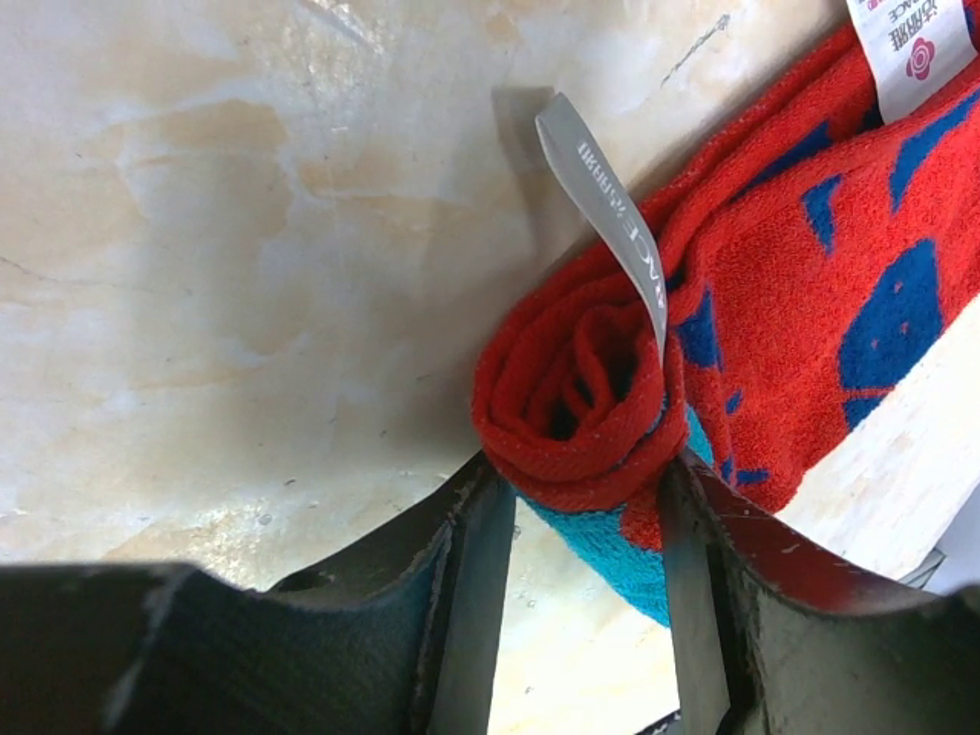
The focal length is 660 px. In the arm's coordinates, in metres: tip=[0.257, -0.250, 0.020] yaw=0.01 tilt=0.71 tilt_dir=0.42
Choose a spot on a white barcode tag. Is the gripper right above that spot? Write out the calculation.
White barcode tag: at (911, 31)
Going straight down, the gripper lands at: (582, 453)
Offset right in the picture ~ 0.092 m
Offset up in the picture ~ 0.079 m
Picture right, in the arm's axes = (cos(yaw), sin(yaw)) = (cos(0.01), sin(0.01)) = (1.000, 0.010)
Picture up, in the arm's axes = (-sin(yaw), cos(yaw)) = (-0.010, 1.000)
Move = offset right * picture right + offset up * picture up = 0.092 * (1.000, 0.010) + 0.079 * (-0.010, 1.000) = (0.091, 0.080) m
Target = tip + move = (0.257, -0.250) + (0.091, 0.080) = (0.348, -0.170) m
Distance to move = sqrt(0.091**2 + 0.080**2) = 0.121 m
Lined up (within 0.02 m)? 0.121 >= 0.02, so no
